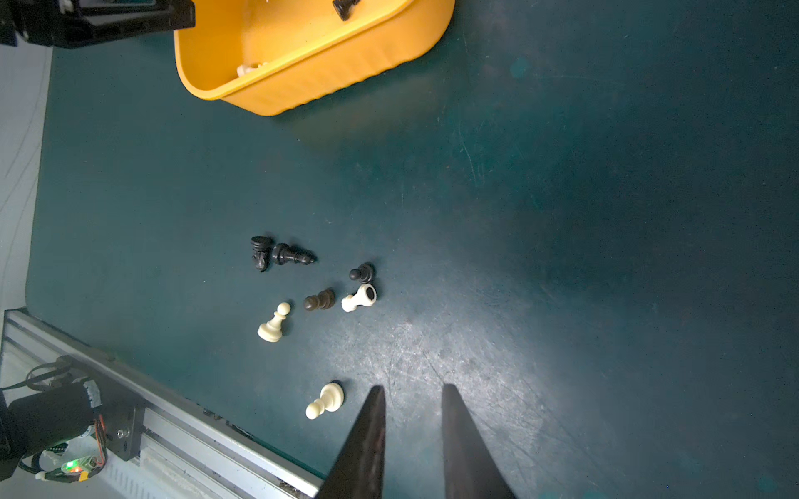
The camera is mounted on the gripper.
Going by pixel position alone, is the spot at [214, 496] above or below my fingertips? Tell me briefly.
The spot at [214, 496] appears below the fingertips in the photo.

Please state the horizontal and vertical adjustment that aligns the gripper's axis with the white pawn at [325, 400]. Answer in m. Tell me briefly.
You'd move 0.07 m left and 0.13 m down.

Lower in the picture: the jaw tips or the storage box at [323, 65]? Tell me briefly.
The jaw tips are lower in the picture.

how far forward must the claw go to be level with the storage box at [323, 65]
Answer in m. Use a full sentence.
Moving straight along its axis, the tool tip reaches the level of the storage box at [323, 65] after 0.18 m.

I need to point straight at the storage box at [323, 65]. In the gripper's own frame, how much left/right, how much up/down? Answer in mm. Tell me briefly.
Shift 63 mm left and 107 mm up.

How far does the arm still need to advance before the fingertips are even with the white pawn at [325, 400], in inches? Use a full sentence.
For the fingertips to be even with the white pawn at [325, 400], the arm must advance 4 in.

